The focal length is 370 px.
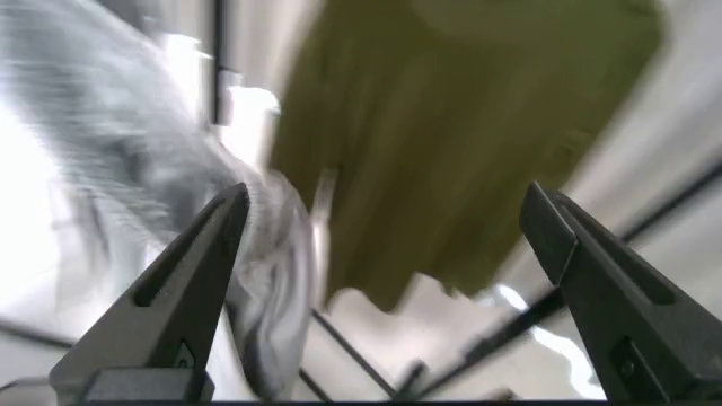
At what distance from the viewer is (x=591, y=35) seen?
37.3 centimetres

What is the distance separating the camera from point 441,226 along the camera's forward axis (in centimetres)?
55.6

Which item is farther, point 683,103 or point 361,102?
point 683,103

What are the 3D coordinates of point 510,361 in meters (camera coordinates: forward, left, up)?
(1.148, -0.476, -0.507)

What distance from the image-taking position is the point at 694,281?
0.89m

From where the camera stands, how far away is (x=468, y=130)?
0.45 meters

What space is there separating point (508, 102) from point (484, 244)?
26.5cm

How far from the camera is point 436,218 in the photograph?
54.5cm

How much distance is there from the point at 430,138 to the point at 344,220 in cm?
19.6

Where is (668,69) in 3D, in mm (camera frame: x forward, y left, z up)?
(761, -648, 276)

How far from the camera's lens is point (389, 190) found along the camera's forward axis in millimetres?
533

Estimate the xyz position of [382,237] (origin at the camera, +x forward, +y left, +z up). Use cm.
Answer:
(60.9, -3.9, -6.0)

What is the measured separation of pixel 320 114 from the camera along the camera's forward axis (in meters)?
0.46

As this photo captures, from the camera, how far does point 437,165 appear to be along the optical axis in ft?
1.61

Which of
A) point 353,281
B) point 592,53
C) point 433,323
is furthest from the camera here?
point 433,323

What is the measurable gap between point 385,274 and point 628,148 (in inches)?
26.67

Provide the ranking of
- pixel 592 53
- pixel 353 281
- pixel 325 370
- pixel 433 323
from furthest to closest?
pixel 433 323 → pixel 325 370 → pixel 353 281 → pixel 592 53

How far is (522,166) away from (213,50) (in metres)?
0.59

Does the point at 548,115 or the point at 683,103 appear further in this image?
the point at 683,103

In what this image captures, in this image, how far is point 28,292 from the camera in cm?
87.8

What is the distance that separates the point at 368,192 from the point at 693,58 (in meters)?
0.74

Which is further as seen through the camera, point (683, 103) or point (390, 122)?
point (683, 103)

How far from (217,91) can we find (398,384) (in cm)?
87.1
